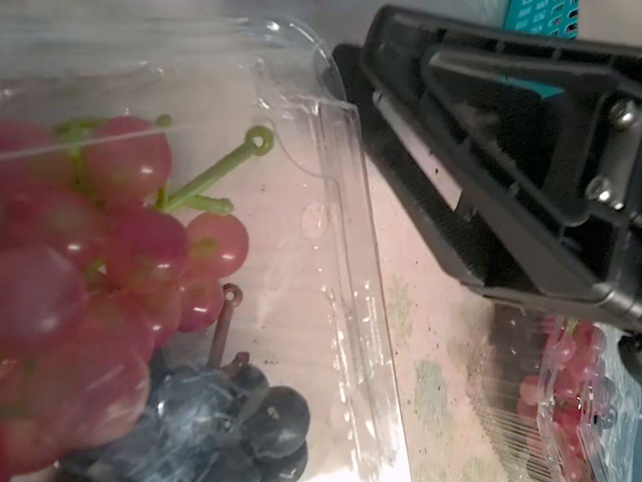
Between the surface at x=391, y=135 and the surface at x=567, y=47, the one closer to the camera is the surface at x=567, y=47.
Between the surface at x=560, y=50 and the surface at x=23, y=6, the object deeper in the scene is the surface at x=23, y=6.
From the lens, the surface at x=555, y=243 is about 12.3 cm away.
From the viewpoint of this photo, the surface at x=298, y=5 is 21.4 cm away.
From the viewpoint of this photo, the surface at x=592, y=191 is 12.1 cm away.
